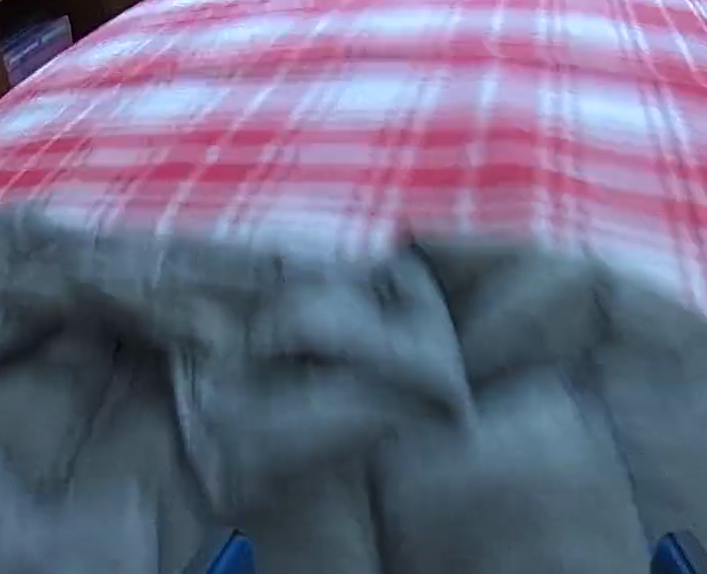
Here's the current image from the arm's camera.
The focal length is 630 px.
**Question:** What's the straight distance from the spot at pixel (75, 496) over to the wide bed @ (567, 87) (cm)? A rough figure will do. Tell me briefly.
**Answer:** Just about 38 cm.

**Question:** What's the straight distance from the spot at pixel (361, 356) over to the spot at pixel (437, 184) (cm)? A rough figure will do. Tell me briefly.
**Answer:** Just about 14 cm.

**Question:** What's the straight distance from the spot at pixel (657, 367) over to the spot at pixel (371, 105) (cm)? A rough figure will do. Tell me briefly.
**Answer:** Just about 28 cm.

**Question:** What's the straight distance from the spot at pixel (585, 100) over to the spot at pixel (491, 339) (cm)? A rough figure will do. Tell me briefly.
**Answer:** Just about 25 cm.

**Question:** Less than 20 cm from the camera: is that where the wide bed @ (567, 87) is? Reply YES or NO.
**Answer:** NO.

